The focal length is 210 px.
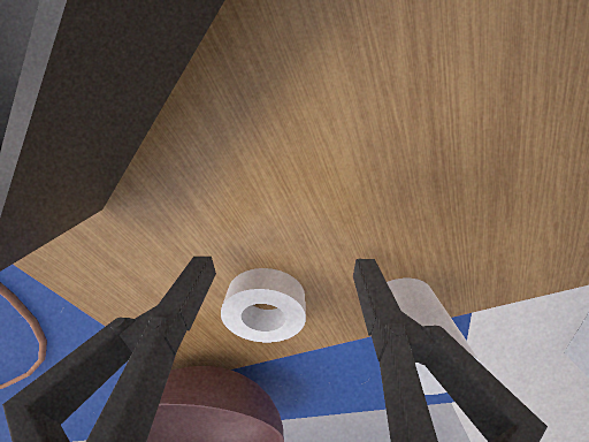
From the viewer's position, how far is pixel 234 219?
134 mm

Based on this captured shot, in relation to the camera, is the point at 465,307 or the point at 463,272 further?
the point at 465,307

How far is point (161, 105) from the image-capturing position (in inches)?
3.96

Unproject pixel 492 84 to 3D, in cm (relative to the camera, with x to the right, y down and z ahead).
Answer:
(8.9, -6.1, 9.7)

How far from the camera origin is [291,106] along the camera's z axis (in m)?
0.102

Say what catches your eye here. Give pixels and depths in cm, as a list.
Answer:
- bowl (217, 396): 17.4 cm

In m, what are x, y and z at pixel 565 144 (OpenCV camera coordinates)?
(0.138, -0.039, 0.109)

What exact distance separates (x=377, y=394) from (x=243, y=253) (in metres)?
0.256

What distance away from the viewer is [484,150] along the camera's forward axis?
111 mm

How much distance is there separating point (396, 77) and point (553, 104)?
0.076m

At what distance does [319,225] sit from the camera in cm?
13.6

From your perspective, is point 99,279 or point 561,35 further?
point 99,279

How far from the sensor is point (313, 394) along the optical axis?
26.1cm

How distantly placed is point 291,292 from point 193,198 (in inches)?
3.42

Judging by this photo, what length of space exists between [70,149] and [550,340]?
2481 millimetres

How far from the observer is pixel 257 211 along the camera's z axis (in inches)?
5.16

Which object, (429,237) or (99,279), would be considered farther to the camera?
(99,279)

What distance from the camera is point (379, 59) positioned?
0.092 meters
